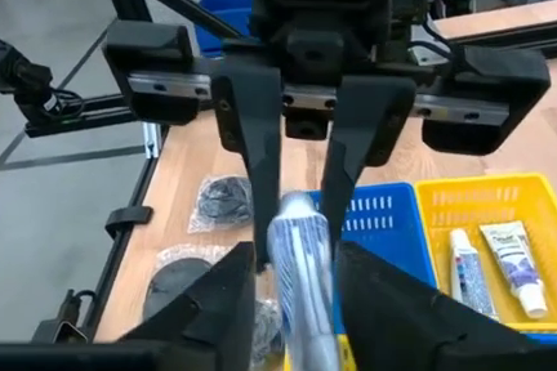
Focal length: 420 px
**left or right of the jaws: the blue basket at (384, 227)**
Easy: right.

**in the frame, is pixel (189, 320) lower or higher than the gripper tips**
In the frame, pixel (189, 320) appears lower than the gripper tips.

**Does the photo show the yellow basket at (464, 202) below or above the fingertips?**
In the photo, the yellow basket at (464, 202) is above the fingertips.

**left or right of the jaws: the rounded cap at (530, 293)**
Easy: right.

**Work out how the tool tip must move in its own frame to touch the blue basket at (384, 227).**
The TCP reaches the blue basket at (384, 227) after a tool-frame translation of 12.4 cm to the right, 13.5 cm down and 29.2 cm forward.

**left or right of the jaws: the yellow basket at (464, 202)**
Easy: right.

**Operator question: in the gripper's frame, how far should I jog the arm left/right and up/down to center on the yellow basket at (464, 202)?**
Go 19.1 cm to the right and 9.9 cm down.

